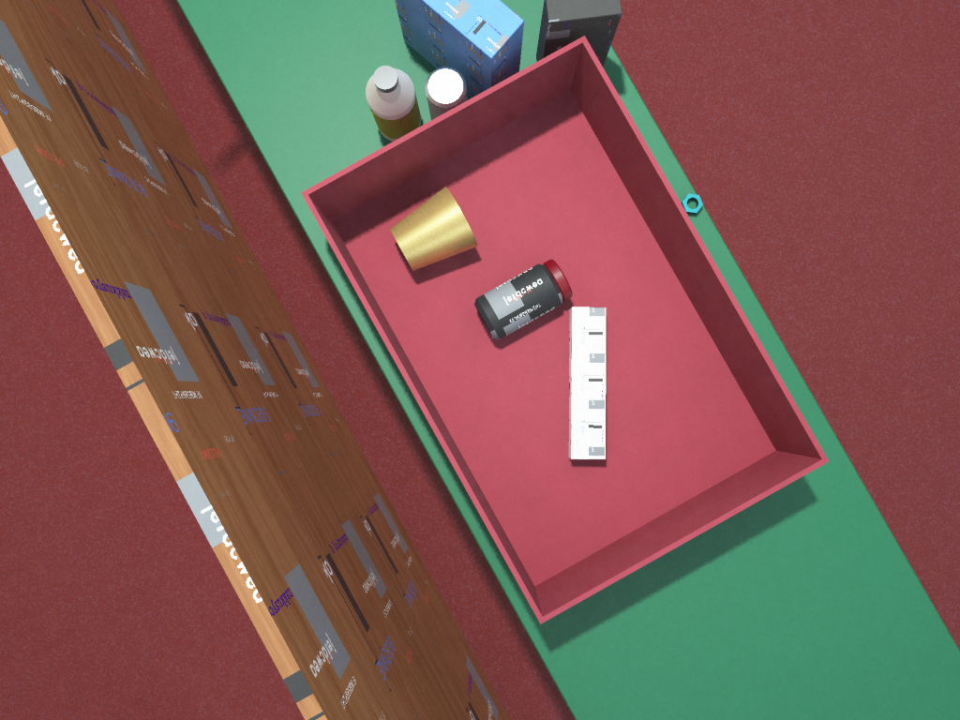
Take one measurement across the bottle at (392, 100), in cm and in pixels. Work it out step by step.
True size ≈ 5.9 cm
Opposite edges: (371, 109), (414, 92)
Size in pixels = √((414 - 371)² + (109 - 92)²) = 46 px
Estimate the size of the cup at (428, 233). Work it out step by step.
True size ≈ 9.4 cm
Opposite edges: (401, 249), (463, 215)
Size in pixels = √((463 - 401)² + (249 - 215)²) = 71 px
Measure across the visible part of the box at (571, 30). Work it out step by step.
True size ≈ 9.6 cm
Opposite edges: (540, 28), (614, 33)
Size in pixels = √((614 - 540)² + (33 - 28)²) = 74 px
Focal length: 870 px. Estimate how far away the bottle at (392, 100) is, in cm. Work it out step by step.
Distance = focal length × true size / size in pixels = 870 × 5.9 / 46 = 111.6 cm
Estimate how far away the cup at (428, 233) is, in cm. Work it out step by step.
Distance = focal length × true size / size in pixels = 870 × 9.4 / 71 = 115.2 cm
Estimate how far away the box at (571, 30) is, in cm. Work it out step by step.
Distance = focal length × true size / size in pixels = 870 × 9.6 / 74 = 112.9 cm
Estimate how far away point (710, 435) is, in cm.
121.8
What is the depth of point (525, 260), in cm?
123.0
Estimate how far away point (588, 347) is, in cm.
118.8
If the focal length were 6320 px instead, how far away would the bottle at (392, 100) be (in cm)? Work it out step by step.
Distance = focal length × true size / size in pixels = 6320 × 5.9 / 46 = 810.6 cm
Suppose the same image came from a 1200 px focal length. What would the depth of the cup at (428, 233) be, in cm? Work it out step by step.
Distance = focal length × true size / size in pixels = 1200 × 9.4 / 71 = 158.9 cm
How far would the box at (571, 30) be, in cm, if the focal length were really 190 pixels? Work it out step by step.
Distance = focal length × true size / size in pixels = 190 × 9.6 / 74 = 24.6 cm
